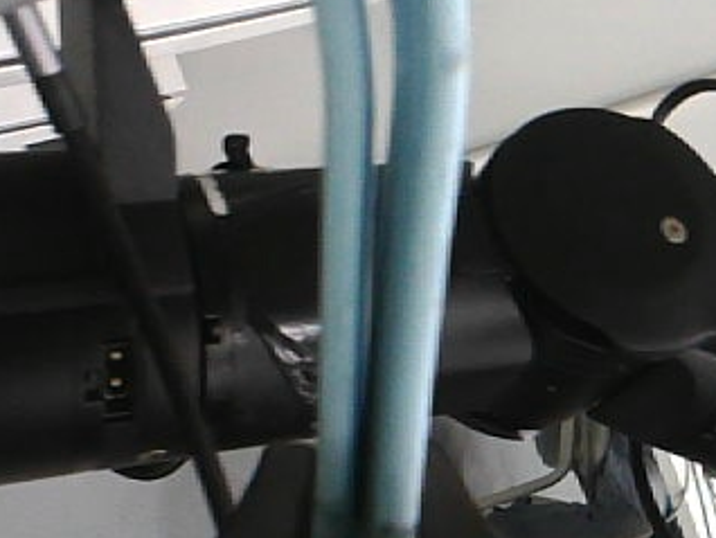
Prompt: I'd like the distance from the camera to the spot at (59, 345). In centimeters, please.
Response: It's about 20.1 centimeters away.

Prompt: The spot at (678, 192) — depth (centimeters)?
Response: It's roughly 24.5 centimeters from the lens.

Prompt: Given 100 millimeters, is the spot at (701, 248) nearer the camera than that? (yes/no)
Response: No

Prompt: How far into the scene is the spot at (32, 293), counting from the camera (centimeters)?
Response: Approximately 20.0 centimeters.

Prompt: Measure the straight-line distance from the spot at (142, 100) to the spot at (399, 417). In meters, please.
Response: roughly 0.119 meters

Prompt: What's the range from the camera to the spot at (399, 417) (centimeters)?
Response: Somewhere near 10.4 centimeters.

